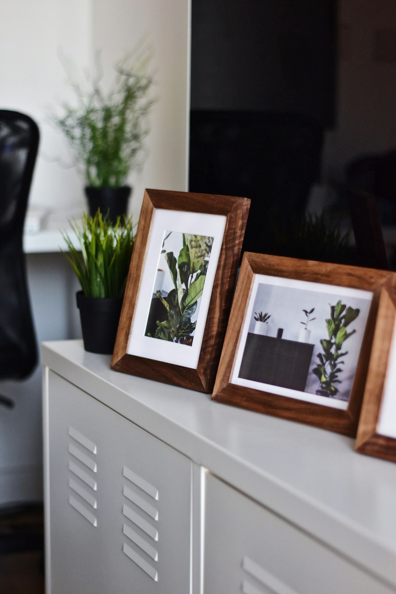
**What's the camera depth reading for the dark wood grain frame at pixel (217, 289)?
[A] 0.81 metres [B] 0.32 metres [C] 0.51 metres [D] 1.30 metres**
D

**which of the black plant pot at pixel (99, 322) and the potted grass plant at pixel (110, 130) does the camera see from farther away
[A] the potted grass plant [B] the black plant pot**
A

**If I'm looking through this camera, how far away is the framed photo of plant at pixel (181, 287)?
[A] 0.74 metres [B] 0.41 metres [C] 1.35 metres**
C

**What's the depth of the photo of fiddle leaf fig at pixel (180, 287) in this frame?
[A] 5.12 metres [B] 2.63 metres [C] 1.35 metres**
C

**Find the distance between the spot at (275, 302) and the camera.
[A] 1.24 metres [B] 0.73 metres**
A

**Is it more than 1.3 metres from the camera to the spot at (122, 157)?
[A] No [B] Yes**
B

